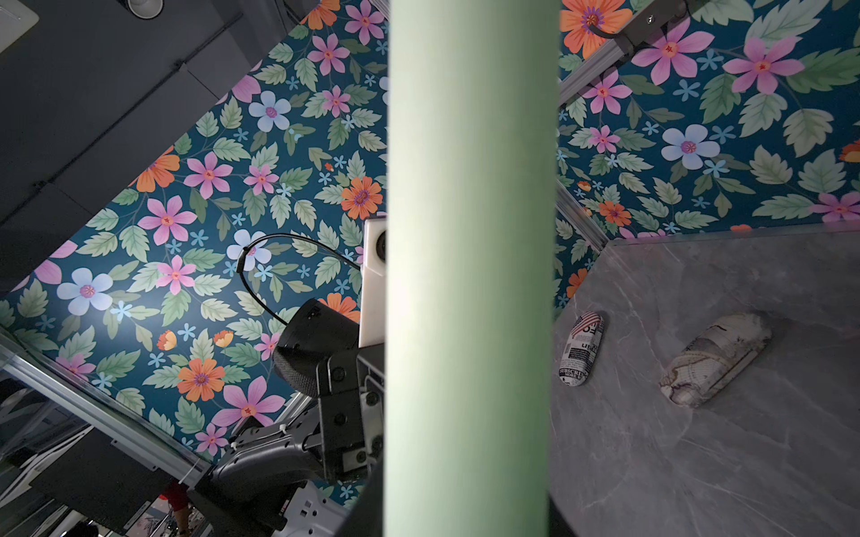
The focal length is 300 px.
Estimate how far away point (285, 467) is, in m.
0.30
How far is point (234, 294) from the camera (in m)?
0.68
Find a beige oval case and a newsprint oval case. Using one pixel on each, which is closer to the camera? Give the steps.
Beige oval case: pixel (714, 360), depth ≈ 41.6 cm
Newsprint oval case: pixel (579, 348), depth ≈ 62.4 cm
Compare the depths: 41.6 < 62.4
Answer: beige oval case
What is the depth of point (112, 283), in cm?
62.0
